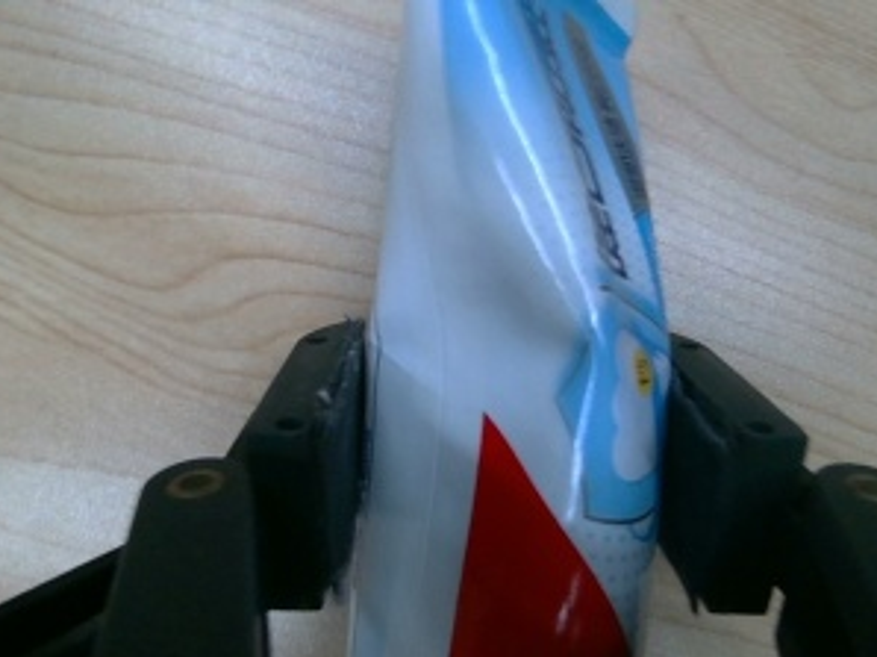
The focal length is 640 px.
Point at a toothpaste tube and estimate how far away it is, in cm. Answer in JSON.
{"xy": [519, 343], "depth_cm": 6.6}
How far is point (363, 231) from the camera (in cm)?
11.1
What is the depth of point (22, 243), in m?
0.108
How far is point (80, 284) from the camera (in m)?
0.108
